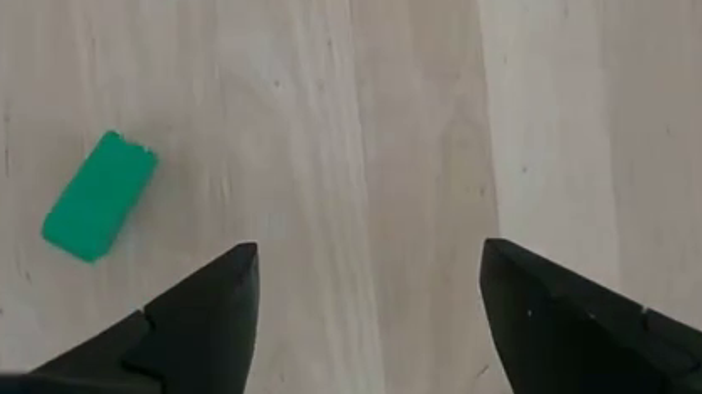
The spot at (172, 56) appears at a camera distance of 17.6 centimetres.
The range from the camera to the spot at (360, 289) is 19.1 centimetres.
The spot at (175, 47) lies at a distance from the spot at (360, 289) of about 10.3 centimetres.
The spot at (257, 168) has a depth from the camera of 18.3 centimetres.
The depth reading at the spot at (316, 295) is 18.8 centimetres.
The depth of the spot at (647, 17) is 21.0 centimetres.
